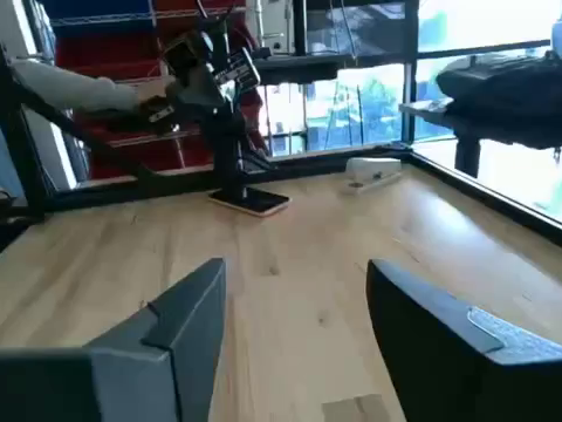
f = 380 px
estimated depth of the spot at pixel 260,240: 0.518 m
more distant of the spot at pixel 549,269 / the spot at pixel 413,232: the spot at pixel 413,232
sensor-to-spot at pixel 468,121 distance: 1.187 m
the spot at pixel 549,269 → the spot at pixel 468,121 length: 0.913 m
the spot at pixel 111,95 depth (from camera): 0.707 m
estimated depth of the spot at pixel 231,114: 0.665 m
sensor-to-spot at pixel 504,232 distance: 0.477 m
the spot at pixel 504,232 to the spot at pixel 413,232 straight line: 0.107 m
